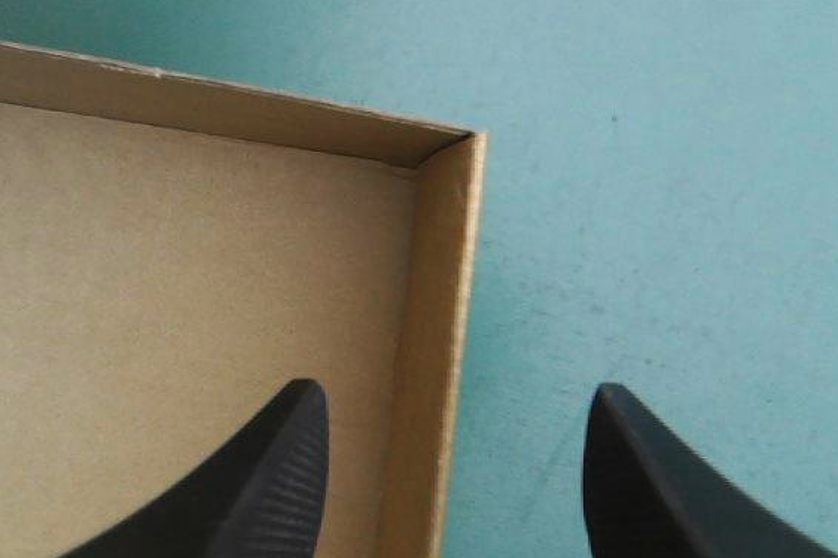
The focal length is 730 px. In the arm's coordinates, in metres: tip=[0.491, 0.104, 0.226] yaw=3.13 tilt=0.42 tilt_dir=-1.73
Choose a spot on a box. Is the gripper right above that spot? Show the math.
Box: pixel (194, 244)
Going straight down, the gripper lands at: (432, 372)
Offset right in the picture ≈ -0.079 m
Offset up in the picture ≈ 0.036 m
Picture right, in the arm's axes = (cos(yaw), sin(yaw)) = (cos(3.13), sin(3.13)) = (-1.000, 0.012)
Picture up, in the arm's axes = (-sin(yaw), cos(yaw)) = (-0.012, -1.000)
Move = offset right × picture right + offset up × picture up = -0.079 × (-1.000, 0.012) + 0.036 × (-0.012, -1.000) = (0.079, -0.037) m
New position = tip + move = (0.491, 0.104) + (0.079, -0.037) = (0.570, 0.067) m
Length of the move = √(0.079² + (-0.037)²) = 0.087 m
Lined up (within 0.02 m)? 0.087 ≥ 0.02, so no
